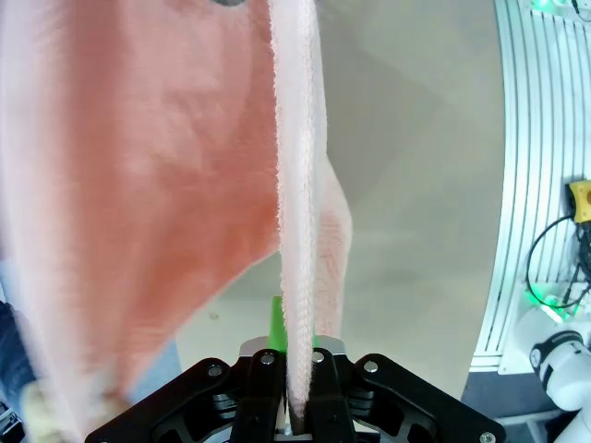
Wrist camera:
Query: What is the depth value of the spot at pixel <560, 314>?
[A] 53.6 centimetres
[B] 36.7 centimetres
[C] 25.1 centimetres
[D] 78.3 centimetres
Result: [A]
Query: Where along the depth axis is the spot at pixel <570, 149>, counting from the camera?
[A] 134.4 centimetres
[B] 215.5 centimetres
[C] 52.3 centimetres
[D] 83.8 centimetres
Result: [C]
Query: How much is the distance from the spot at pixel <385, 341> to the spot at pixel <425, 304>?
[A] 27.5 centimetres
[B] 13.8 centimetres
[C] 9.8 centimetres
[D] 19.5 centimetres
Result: [C]
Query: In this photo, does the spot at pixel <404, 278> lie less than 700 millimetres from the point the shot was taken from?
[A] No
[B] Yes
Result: [B]
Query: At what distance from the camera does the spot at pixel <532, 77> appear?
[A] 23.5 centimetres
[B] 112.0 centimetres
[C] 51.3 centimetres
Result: [C]
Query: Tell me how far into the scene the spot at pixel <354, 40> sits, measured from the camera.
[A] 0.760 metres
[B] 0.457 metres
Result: [B]
